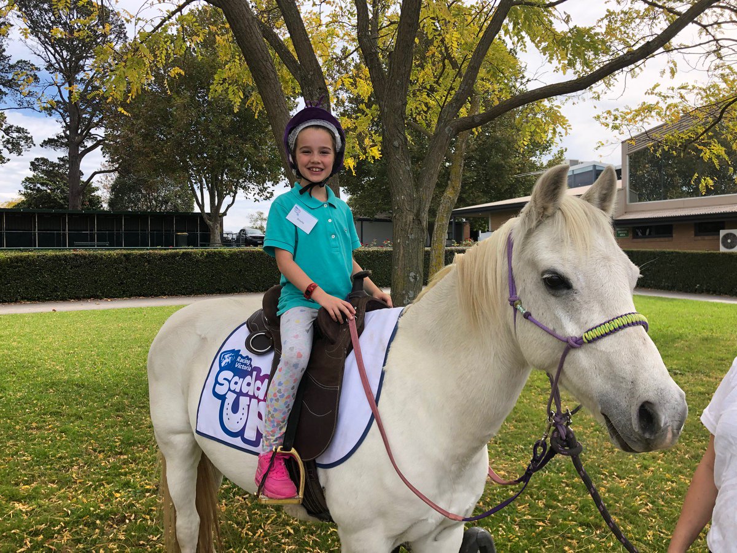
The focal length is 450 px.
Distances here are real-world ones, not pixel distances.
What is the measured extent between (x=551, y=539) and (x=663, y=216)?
803 inches

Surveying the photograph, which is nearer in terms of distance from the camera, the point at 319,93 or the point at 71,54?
the point at 319,93

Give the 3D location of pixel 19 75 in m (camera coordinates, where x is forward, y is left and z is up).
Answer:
(6.13, 4.73, 2.73)

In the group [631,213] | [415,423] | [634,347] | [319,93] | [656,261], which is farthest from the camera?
[631,213]

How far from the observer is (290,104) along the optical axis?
18531mm

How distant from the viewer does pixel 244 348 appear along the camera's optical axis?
2.35 metres

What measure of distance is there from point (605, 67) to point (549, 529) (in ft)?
14.3

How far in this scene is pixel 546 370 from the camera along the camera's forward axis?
5.00 feet

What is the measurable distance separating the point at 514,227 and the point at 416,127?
320 inches

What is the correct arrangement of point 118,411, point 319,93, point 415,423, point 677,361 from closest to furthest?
point 415,423 → point 319,93 → point 118,411 → point 677,361

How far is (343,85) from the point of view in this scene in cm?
877

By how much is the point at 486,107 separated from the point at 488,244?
45.8 ft

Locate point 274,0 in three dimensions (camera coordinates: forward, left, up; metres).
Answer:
(7.12, 1.48, 4.35)

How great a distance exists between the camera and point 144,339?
958 centimetres

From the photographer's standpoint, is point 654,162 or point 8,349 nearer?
point 8,349

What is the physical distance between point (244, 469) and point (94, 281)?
51.3 ft

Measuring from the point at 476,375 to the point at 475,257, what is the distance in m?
0.44

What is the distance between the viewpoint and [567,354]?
1373 mm

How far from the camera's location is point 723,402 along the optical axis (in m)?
1.36

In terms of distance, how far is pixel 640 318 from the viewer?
4.38 ft

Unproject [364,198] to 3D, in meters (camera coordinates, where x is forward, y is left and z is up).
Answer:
(36.00, 0.32, 6.19)

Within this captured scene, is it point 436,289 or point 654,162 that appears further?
point 654,162

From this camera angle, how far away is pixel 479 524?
3.68 m
